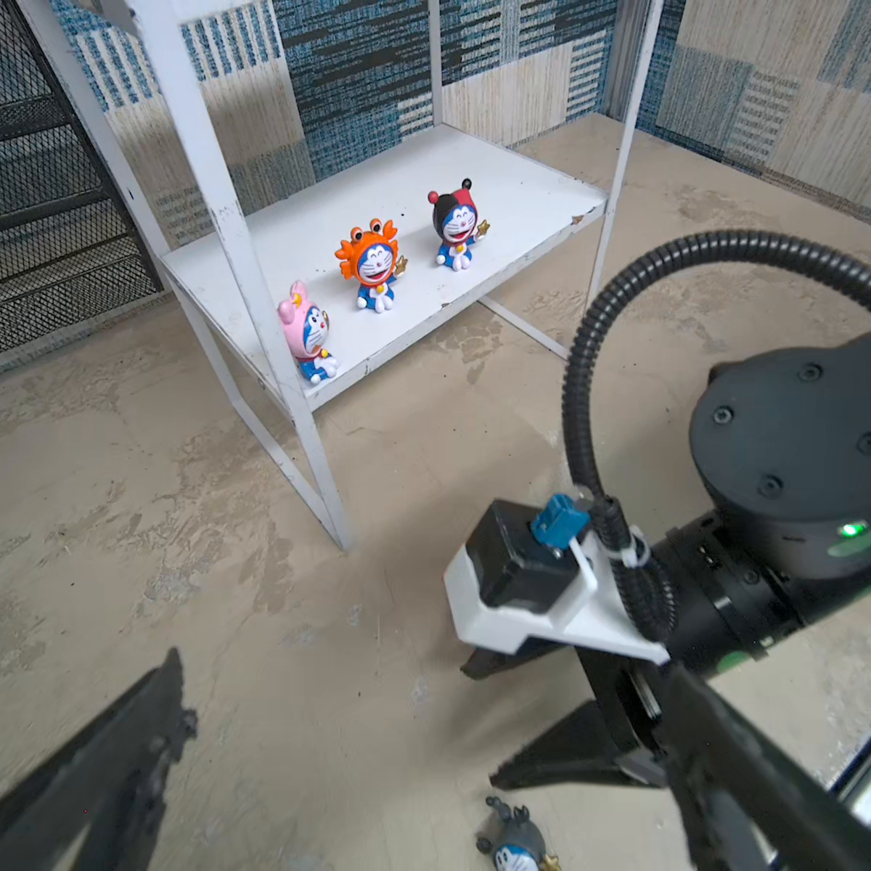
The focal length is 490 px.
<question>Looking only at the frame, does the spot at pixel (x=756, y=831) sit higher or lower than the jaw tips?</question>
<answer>Lower</answer>
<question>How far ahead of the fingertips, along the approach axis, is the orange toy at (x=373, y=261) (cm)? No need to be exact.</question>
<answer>About 24 centimetres</answer>
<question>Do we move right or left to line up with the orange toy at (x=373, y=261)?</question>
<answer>Left</answer>
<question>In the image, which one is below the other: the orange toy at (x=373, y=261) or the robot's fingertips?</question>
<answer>The robot's fingertips</answer>
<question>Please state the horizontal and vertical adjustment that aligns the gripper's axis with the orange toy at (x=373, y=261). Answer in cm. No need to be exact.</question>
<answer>3 centimetres left, 4 centimetres up</answer>
